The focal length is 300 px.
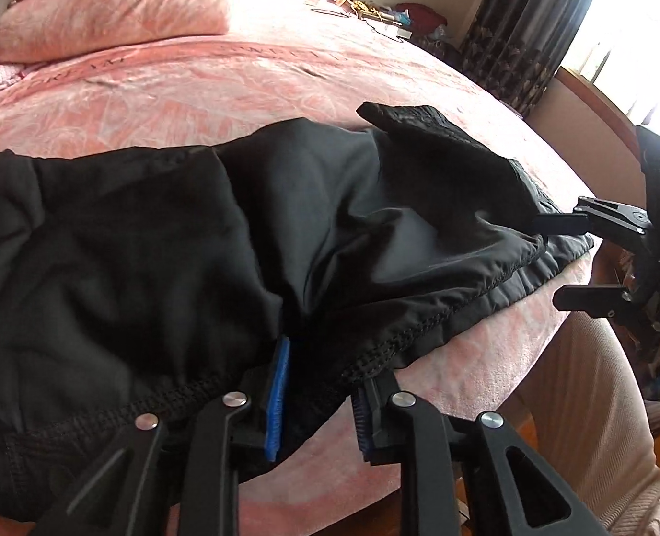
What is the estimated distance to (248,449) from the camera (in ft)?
0.20

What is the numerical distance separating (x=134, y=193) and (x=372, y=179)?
15.7cm

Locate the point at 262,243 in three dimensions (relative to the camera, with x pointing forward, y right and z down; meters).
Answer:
(0.135, -0.031, -0.012)

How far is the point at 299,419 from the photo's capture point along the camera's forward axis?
102mm

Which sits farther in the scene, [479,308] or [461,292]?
[479,308]

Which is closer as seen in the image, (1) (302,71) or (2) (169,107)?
(2) (169,107)

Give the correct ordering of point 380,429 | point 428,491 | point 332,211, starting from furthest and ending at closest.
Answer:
point 332,211 → point 380,429 → point 428,491

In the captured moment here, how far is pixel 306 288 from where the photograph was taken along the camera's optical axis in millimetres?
141

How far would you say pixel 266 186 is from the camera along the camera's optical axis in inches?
5.52

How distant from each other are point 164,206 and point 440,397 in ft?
0.61

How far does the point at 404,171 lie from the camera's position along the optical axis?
0.722 feet

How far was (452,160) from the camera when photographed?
22.0cm

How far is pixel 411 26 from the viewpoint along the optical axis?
4.962 feet

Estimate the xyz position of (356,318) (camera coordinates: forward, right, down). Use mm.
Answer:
(121, 11, 21)

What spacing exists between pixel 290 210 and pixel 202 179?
0.164ft

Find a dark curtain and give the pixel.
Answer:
(510,28)

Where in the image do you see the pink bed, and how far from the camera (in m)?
[222,85], 0.289 m

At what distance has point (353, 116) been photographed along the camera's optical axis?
31.9cm

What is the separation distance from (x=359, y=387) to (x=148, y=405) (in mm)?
92

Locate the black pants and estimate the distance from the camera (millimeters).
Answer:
(174,254), 125 millimeters
